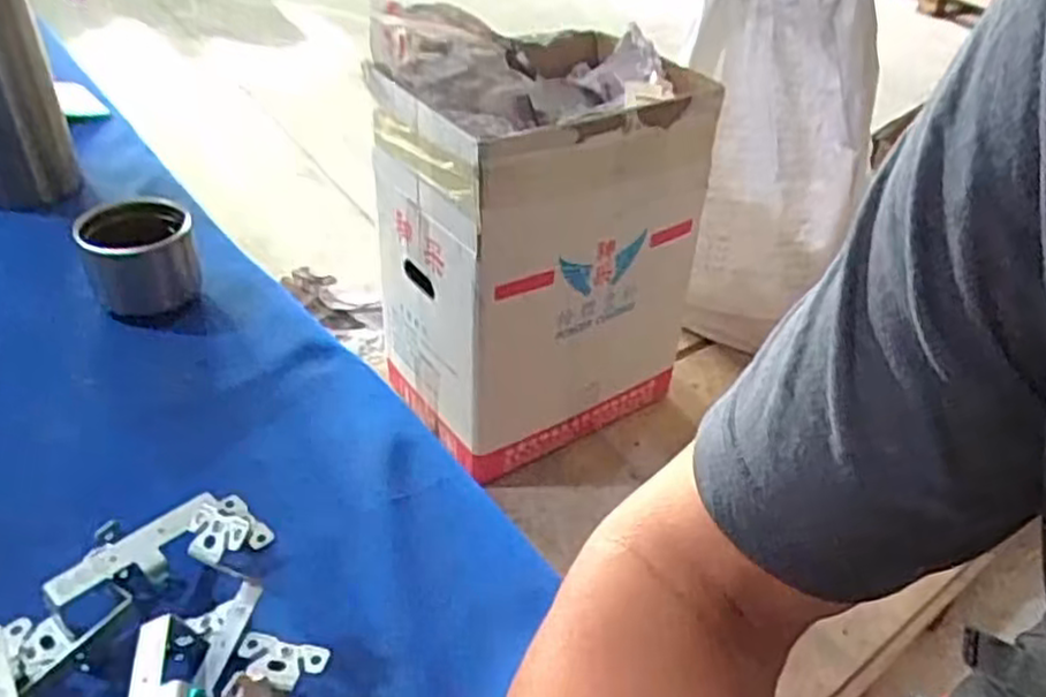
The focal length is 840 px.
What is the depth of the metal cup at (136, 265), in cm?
50.9
